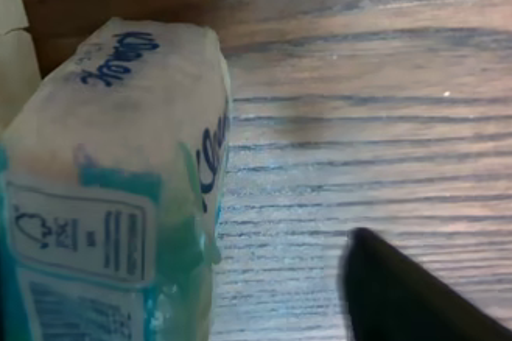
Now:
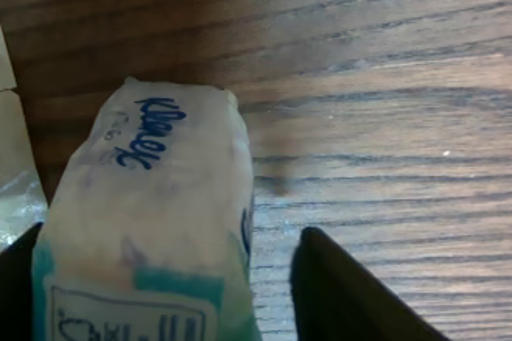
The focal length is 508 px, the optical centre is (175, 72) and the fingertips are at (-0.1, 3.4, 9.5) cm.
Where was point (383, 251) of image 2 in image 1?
[384, 190]
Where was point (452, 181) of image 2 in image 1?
[451, 121]
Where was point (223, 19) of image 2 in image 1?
out of view
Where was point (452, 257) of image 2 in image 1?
[449, 197]
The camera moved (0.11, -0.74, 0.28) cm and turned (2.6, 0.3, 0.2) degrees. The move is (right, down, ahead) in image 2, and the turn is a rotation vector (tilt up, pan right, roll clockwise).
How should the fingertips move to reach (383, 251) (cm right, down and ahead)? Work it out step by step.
In image 1: (384, 190)
Lens distortion: small
With the camera's turn undone = (384, 190) rotated by (-2.6, -0.3, -0.2) degrees = (384, 214)
Disparity in y = 214 − 251 = -37 px
Pixels from centre = 214 − 72 = 142 px
Depth = (focal length × move down − pixels from centre × move ahead) ÷ disparity = (508 × (-0.74) − 142 × 0.28) ÷ (-37) = (-375.92 − 39.76) ÷ (-37) = -415.68 ÷ (-37) = 11.2 cm
Right of the camera = (x − centre x) × depth ÷ focal length = (383 − 175) × 11.2 ÷ 508 = 4.6 cm
Down from the camera = (y − centre y) × depth ÷ focal length = (251 − 72) × 11.2 ÷ 508 = 3.9 cm
Offset = (right, down, depth) − fingertips = (4.6, 3.9, 11.2) − (-0.1, 3.4, 9.5) = (4.7, 0.5, 1.7) cm
Between the fingers? maybe
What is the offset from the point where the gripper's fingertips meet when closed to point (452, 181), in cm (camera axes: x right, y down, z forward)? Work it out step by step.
In image 1: (451, 121)
Lens distortion: small
With the camera's turn undone = (451, 121) rotated by (-2.6, -0.3, -0.2) degrees = (449, 143)
Disparity in y = 143 − 181 = -38 px
Pixels from centre = 143 − 72 = 71 px
Depth = (focal length × move down − pixels from centre × move ahead) ÷ disparity = (508 × (-0.74) − 71 × 0.28) ÷ (-38) = (-375.92 − 19.88) ÷ (-38) = -395.8 ÷ (-38) = 10.4 cm
Right of the camera = (x − centre x) × depth ÷ focal length = (452 − 175) × 10.4 ÷ 508 = 5.7 cm
Down from the camera = (y − centre y) × depth ÷ focal length = (181 − 72) × 10.4 ÷ 508 = 2.2 cm
Offset = (right, down, depth) − fingertips = (5.7, 2.2, 10.4) − (-0.1, 3.4, 9.5) = (5.8, -1.2, 0.9) cm
Between the fingers? no
